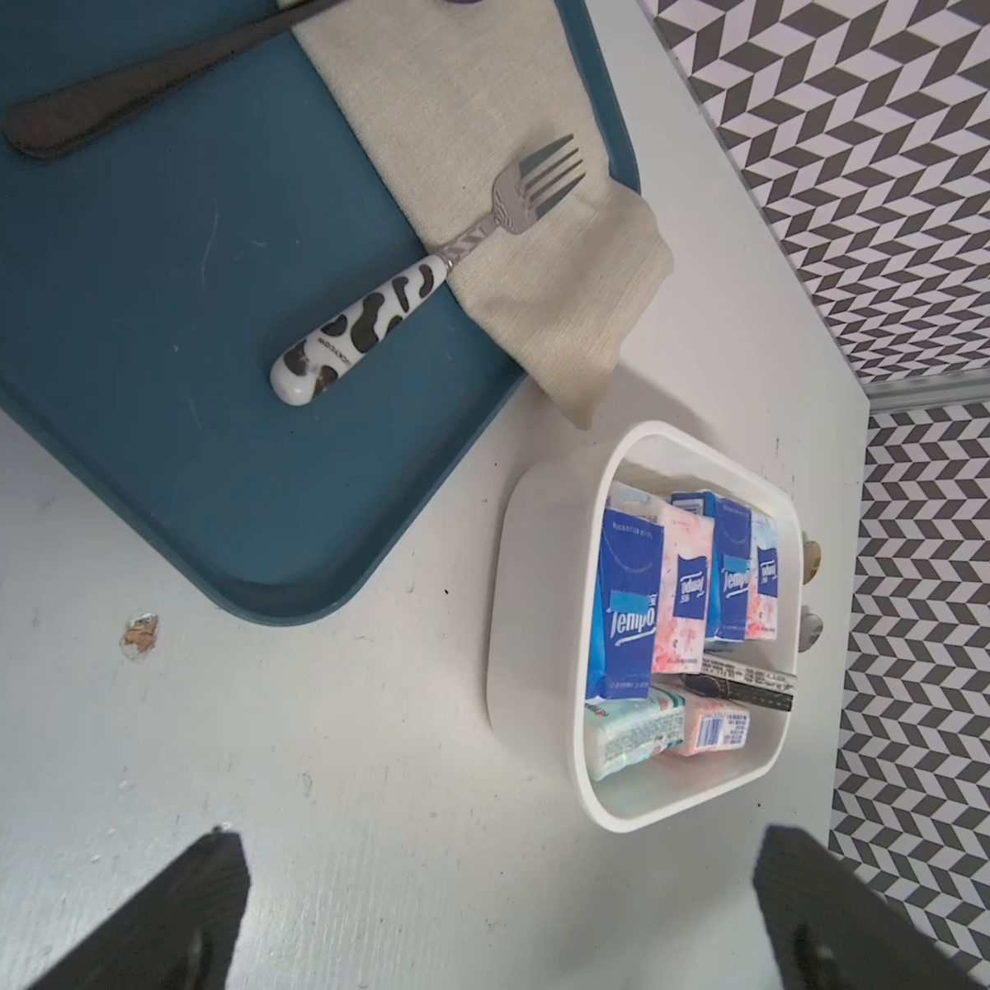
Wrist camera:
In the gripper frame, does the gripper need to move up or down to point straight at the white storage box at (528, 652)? To aim directly at the white storage box at (528, 652), the end effector must shift, in its own frame, down.
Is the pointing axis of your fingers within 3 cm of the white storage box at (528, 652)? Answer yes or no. No
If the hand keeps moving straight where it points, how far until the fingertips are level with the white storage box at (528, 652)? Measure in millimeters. Along where the gripper points, the separation between its tips and the white storage box at (528, 652) is 126 mm.
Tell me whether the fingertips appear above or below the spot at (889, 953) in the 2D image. In the 2D image, the fingertips are above the spot at (889, 953).
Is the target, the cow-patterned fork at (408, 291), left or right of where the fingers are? The side of the gripper that the cow-patterned fork at (408, 291) is on is the left.
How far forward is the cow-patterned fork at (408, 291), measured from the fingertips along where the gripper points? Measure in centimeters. The cow-patterned fork at (408, 291) lies ahead of the gripper tips, along the gripper axis, by 16 cm.
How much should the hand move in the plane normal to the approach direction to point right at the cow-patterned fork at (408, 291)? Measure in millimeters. In the gripper's own frame, pointing the fingers straight at the cow-patterned fork at (408, 291) calls for a shift of 21 mm to the left and 66 mm up.
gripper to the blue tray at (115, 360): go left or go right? The side of the gripper that the blue tray at (115, 360) is on is the left.
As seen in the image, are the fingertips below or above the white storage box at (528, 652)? The fingertips appear below the white storage box at (528, 652) in the image.
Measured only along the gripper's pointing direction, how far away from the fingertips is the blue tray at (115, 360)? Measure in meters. The axial distance from the jaws to the blue tray at (115, 360) is 0.10 m.
